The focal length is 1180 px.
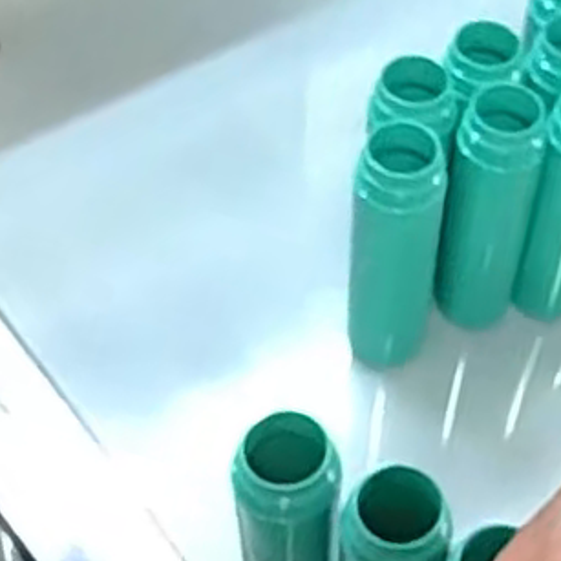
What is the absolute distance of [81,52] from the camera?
34.36 inches

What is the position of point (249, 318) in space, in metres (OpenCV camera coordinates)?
(-0.021, 0.026, 0.807)

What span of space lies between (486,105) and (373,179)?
0.246 feet

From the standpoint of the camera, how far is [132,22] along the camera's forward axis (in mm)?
891

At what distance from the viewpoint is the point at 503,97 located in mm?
611

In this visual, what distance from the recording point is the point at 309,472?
0.489 m

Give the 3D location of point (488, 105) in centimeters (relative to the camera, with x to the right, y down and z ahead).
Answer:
(10.8, -9.1, 61.1)

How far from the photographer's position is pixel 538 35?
0.641 metres

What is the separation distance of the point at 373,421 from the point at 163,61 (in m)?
0.312

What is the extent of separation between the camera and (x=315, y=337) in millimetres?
810

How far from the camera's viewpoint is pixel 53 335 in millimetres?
742

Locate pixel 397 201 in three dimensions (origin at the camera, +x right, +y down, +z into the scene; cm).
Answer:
(5.9, -4.0, 59.7)

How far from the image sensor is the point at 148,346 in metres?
0.765

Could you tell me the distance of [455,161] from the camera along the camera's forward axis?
24.57 inches
